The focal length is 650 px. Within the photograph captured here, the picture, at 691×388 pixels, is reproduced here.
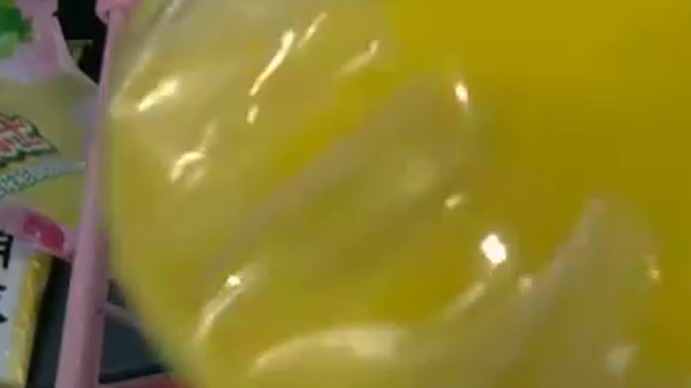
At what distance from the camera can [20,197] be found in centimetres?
38.2

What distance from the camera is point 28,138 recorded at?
0.337m

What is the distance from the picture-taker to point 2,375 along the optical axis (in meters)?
0.444

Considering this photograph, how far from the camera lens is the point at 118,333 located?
442 mm
